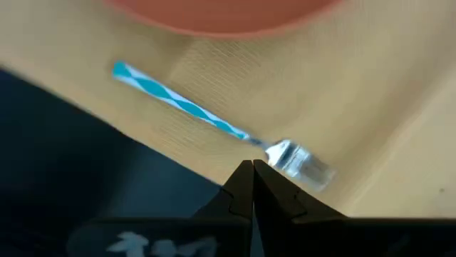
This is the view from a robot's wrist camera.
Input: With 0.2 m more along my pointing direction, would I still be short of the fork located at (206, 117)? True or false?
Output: False
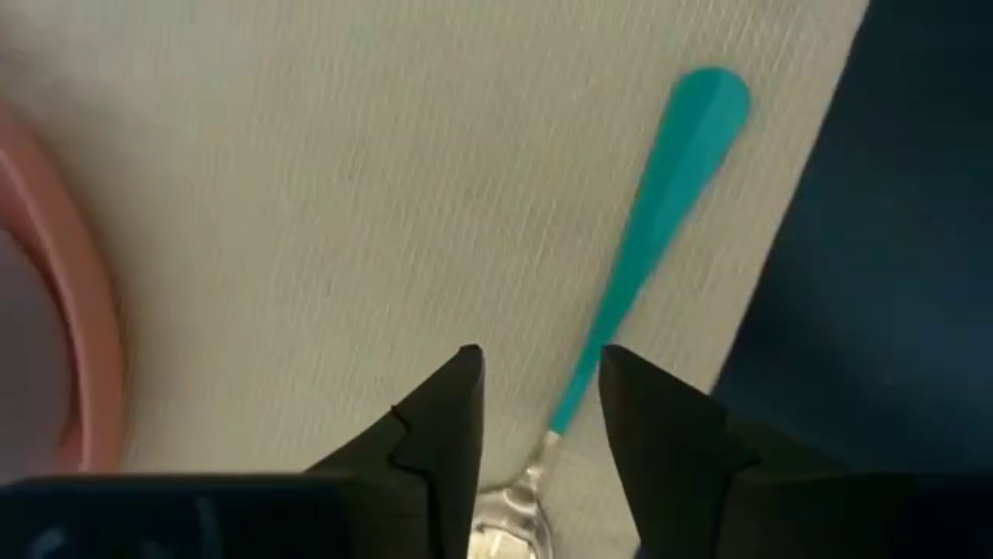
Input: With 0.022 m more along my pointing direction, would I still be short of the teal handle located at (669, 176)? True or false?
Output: True
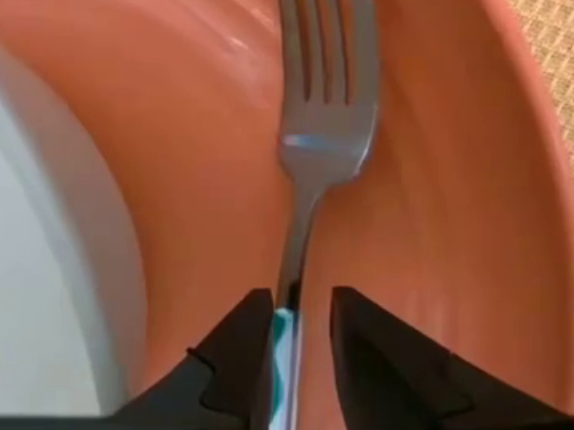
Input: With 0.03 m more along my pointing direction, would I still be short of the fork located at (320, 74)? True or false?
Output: False
